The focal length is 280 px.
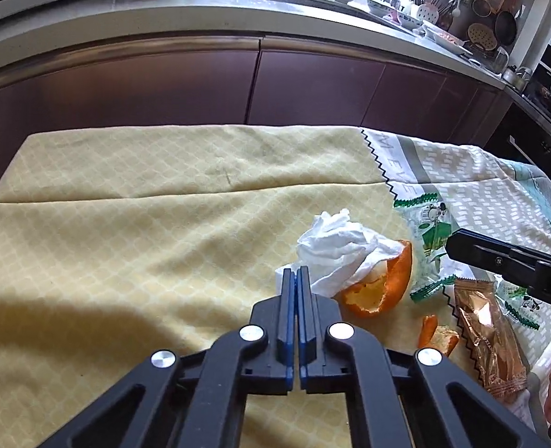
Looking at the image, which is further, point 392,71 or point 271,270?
point 392,71

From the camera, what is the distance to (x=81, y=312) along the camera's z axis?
0.12m

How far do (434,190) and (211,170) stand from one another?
229 mm

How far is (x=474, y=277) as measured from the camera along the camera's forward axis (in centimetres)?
20.6

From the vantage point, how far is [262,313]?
9.6 centimetres

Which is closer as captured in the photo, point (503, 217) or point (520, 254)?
point (520, 254)

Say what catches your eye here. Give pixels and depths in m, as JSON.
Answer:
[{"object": "counter", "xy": [228, 11], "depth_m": 0.331}, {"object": "white tissue", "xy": [338, 245], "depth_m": 0.154}]

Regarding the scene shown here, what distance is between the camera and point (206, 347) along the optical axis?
12.7 cm

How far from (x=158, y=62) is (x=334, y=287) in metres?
0.39

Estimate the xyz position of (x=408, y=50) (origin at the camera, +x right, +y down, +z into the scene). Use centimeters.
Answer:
(32.0, -41.9, 54.4)

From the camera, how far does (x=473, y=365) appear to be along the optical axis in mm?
149

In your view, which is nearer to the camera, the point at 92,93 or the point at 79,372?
the point at 79,372

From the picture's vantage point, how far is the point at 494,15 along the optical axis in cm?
100.1

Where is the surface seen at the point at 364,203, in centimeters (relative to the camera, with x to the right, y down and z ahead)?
(7.5, -1.7, 23.2)

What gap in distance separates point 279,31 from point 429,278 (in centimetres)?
42.9

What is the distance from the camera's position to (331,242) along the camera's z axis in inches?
6.09

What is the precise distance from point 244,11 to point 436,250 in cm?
41.1

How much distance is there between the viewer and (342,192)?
23.2cm
